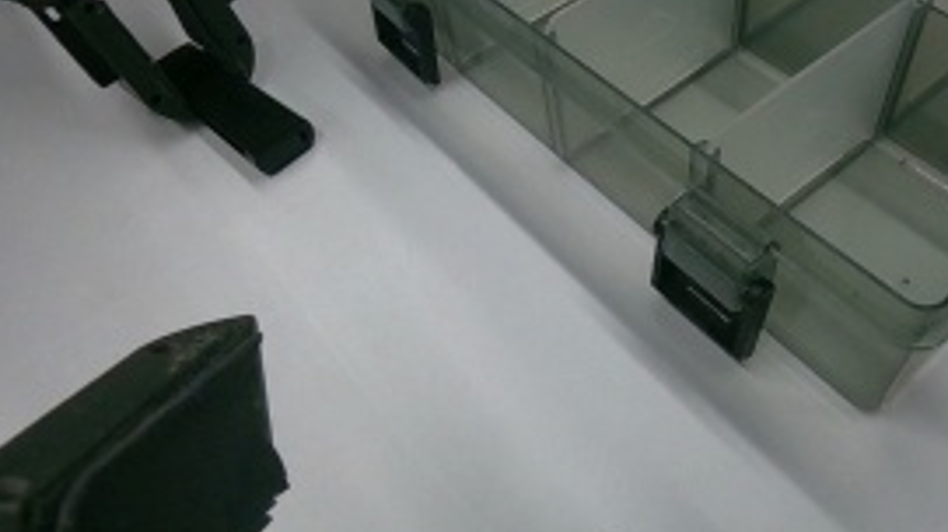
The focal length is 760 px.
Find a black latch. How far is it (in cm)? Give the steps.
Position in the image: (715, 264)
Edges: (656, 234), (768, 312)
Span in pixels = sqrt((768 - 656)^2 + (312 - 234)^2) = 136 px
Actual span: about 2.6 cm
Depth = focal length * actual span / span in pixels = 760 * 2.6 / 136 = 14.5 cm
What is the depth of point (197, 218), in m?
0.20
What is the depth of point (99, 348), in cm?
17.7
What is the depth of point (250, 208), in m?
0.20
